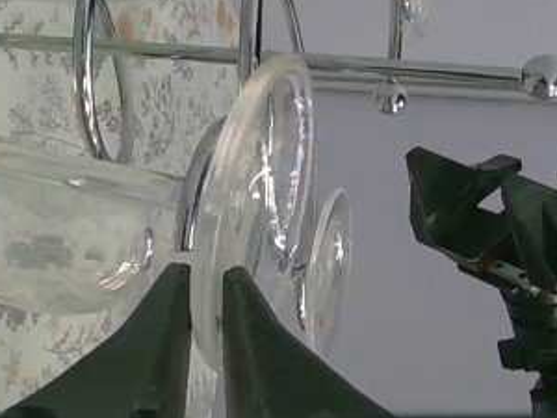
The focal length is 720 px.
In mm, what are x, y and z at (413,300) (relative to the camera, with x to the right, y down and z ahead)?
(195, 132, 1084)

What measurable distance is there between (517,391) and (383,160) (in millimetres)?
381

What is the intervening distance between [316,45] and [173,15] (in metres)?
0.374

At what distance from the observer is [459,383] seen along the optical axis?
1.053 metres

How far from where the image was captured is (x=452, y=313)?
1.073m

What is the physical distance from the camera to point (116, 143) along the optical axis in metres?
0.632

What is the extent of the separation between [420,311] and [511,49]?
390mm

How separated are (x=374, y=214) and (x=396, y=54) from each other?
0.823m

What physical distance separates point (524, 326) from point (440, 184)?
0.123m

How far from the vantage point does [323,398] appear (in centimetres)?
8.1

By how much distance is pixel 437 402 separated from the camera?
1.052 metres

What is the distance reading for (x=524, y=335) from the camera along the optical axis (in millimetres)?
546

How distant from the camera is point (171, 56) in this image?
25.4cm

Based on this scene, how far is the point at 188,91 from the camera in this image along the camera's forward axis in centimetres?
80.3

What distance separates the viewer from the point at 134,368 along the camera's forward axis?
0.088 meters

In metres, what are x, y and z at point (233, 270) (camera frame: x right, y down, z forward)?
(-0.009, 0.011, 0.134)

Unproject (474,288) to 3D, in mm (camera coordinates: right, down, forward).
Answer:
(281, 114, 1074)

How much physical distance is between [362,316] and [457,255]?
57.3 cm
